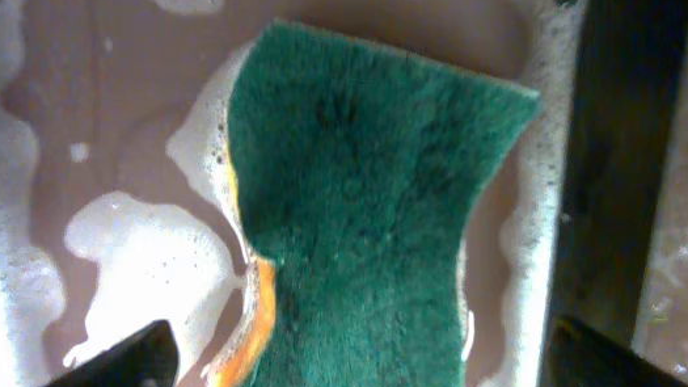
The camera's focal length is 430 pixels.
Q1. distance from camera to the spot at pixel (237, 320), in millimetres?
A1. Maybe 136 millimetres.

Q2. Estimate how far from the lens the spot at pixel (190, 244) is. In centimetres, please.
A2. Looks like 13.1 centimetres.

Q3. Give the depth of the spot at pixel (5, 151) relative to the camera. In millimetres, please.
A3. 124 millimetres from the camera.

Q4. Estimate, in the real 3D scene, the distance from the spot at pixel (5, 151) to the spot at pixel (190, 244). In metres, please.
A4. It comes to 0.056 metres.

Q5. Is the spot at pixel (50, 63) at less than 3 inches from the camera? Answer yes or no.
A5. No

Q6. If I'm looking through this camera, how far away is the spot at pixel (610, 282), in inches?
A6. I'd say 5.3 inches.

